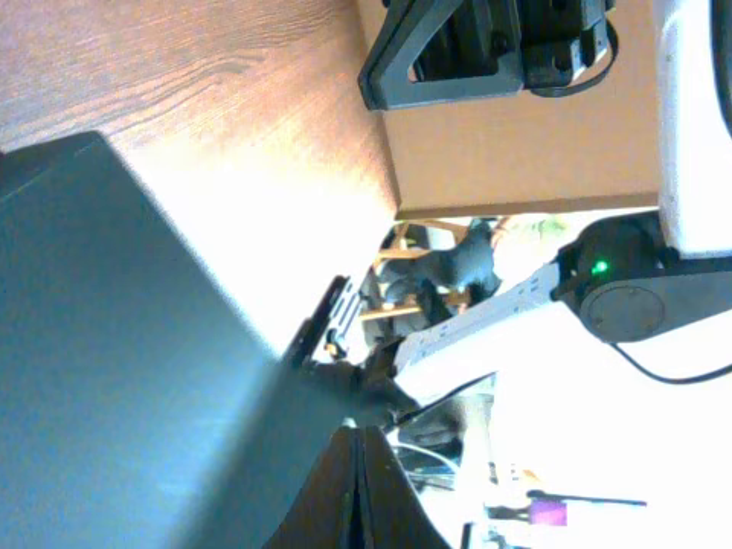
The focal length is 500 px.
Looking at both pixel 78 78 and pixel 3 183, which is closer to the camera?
pixel 3 183

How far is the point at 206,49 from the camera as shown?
47.5 cm

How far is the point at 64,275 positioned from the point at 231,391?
15.7 cm

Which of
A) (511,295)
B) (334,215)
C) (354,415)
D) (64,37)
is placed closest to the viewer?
(64,37)

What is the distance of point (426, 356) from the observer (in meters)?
0.491

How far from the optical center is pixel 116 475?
270 millimetres

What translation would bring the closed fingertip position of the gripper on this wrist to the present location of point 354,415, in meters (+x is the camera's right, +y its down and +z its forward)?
(-0.011, 0.121, 0.450)

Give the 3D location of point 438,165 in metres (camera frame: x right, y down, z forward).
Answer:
(0.139, -0.209, 0.951)

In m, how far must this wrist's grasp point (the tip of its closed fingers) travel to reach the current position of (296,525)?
0.037

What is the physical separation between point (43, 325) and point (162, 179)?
0.214 m

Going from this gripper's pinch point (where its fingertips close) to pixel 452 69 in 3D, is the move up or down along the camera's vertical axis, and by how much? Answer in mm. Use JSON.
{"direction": "up", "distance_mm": 130}

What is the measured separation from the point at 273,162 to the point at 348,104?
0.261 m

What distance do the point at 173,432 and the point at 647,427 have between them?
2020 millimetres

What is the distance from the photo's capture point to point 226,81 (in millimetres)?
504

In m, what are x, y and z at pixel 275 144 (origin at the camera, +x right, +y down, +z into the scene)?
(-0.107, -0.154, 0.585)

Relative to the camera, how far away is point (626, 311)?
36.6cm

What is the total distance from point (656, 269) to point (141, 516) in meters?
0.371

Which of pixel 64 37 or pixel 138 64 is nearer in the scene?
pixel 64 37

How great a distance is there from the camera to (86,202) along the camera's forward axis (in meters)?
0.258

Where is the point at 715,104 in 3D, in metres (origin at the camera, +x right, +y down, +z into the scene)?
(0.203, -0.099, 0.286)

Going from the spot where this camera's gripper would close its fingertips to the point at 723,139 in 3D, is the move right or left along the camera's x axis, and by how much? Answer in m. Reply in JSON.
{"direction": "right", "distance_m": 0.216}

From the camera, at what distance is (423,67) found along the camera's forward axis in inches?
9.21

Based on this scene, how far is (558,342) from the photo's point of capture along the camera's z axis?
42.3 cm

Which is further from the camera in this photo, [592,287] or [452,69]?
[592,287]

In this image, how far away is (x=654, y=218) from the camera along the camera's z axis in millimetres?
393

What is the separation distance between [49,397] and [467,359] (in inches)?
13.53

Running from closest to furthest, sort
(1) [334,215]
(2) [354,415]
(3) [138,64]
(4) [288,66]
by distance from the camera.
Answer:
(3) [138,64] → (2) [354,415] → (4) [288,66] → (1) [334,215]
